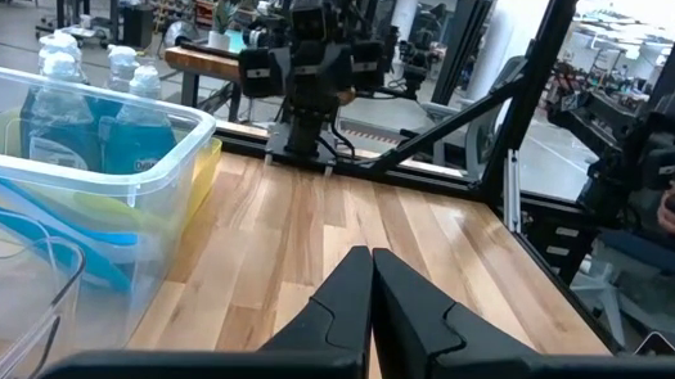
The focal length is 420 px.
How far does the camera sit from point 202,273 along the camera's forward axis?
41.6cm

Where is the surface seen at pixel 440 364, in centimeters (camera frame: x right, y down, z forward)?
(1.4, 2.4, 5.7)

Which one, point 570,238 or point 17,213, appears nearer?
point 17,213

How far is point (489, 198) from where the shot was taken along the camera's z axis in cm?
78.1

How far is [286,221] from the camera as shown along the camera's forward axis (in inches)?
21.73

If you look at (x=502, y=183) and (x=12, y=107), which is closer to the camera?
(x=12, y=107)

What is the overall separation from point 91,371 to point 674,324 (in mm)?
2639

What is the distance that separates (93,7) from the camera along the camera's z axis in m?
4.765

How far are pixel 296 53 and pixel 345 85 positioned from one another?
0.254 feet

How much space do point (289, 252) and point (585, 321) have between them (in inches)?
14.15

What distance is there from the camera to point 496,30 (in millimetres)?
4743

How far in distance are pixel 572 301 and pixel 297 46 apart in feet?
1.591

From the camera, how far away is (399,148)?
756mm

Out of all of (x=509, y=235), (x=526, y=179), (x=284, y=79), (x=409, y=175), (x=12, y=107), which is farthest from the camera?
(x=526, y=179)

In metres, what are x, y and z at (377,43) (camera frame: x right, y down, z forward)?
(0.051, -0.188, 0.539)

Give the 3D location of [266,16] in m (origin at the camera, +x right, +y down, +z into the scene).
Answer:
(-0.292, -0.716, 1.729)

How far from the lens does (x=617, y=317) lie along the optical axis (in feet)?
6.271

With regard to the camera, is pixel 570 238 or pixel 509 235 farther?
pixel 570 238

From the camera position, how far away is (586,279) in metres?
2.151

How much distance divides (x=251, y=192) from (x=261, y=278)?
0.683ft

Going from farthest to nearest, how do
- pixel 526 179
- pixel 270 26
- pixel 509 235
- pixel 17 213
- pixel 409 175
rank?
1. pixel 526 179
2. pixel 270 26
3. pixel 409 175
4. pixel 509 235
5. pixel 17 213

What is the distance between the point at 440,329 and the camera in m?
0.064

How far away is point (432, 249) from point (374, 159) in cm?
25.5
